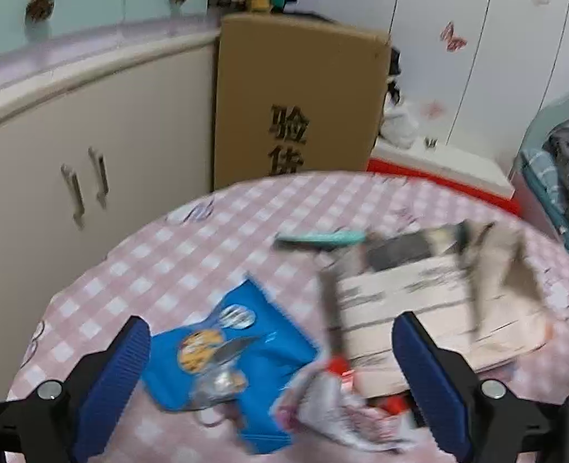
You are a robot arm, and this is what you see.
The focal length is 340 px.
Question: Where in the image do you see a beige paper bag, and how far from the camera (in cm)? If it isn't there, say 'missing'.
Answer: (434, 306), 18.3 centimeters

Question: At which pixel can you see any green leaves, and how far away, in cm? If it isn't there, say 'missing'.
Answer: missing

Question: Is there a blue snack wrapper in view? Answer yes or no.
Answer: yes

